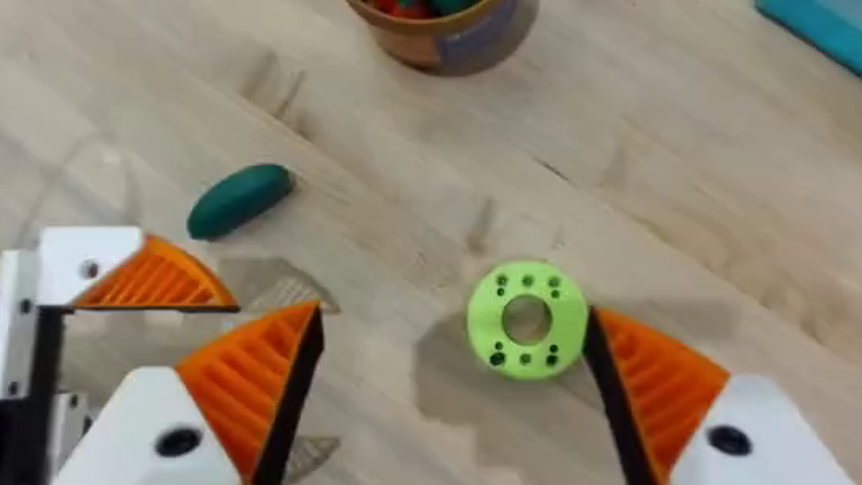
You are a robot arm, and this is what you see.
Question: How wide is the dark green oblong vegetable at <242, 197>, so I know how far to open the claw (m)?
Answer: About 0.033 meters

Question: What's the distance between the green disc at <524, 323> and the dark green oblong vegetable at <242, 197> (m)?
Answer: About 0.221 meters

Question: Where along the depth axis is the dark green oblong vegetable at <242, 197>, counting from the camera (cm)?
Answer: About 40.9 centimeters

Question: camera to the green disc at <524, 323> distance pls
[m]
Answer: About 0.428 meters

